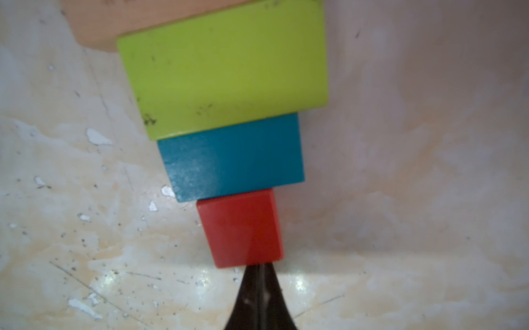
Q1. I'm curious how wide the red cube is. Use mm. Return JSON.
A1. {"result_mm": 30}

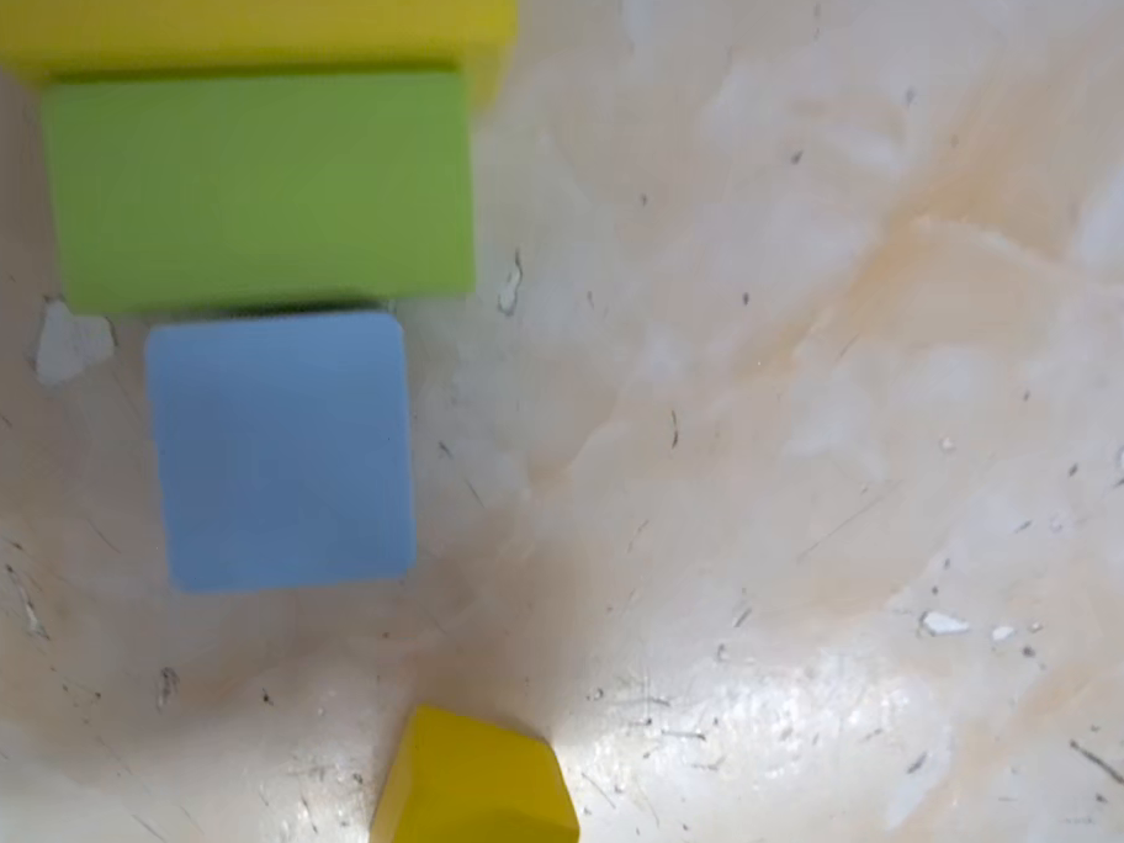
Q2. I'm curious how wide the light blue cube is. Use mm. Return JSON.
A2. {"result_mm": 30}

